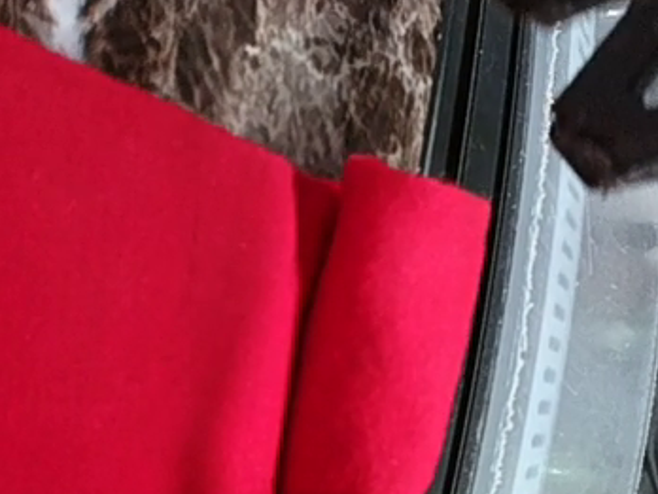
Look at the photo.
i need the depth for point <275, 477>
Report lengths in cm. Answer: 8.5
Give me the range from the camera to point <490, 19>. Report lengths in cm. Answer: 15.6
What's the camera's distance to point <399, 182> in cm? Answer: 8.5
